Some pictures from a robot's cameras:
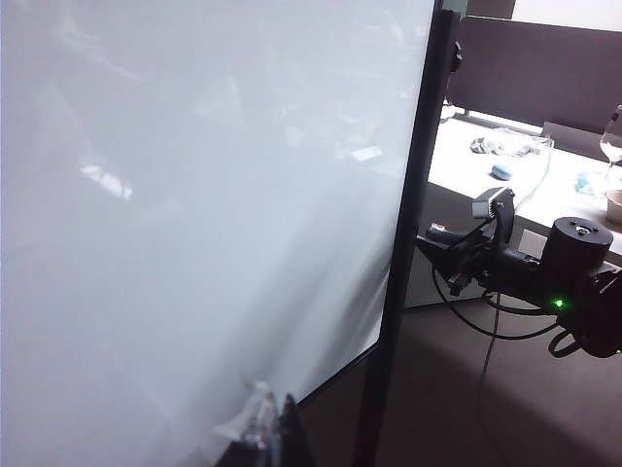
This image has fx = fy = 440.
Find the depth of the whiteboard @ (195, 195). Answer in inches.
13.5

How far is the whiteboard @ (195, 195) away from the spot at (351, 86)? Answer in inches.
7.6

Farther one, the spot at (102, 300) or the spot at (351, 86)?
spot at (351, 86)

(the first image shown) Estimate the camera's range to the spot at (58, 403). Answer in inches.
12.7

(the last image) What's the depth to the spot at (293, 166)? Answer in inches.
16.2

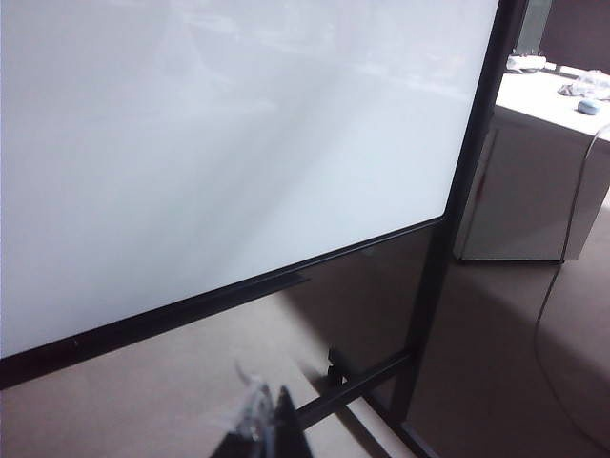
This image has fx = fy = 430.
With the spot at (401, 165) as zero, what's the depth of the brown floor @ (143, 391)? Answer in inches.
23.4

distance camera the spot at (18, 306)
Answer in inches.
15.6

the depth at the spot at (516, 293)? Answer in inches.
65.9

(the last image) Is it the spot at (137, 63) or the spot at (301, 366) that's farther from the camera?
spot at (301, 366)

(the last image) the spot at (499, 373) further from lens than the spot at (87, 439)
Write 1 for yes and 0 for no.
1

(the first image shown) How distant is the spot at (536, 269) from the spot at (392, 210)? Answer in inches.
7.4

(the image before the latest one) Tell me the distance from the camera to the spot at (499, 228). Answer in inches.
21.6

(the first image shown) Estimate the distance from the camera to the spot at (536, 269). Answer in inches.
20.8

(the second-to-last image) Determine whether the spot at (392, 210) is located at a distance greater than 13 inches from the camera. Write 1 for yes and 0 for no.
1

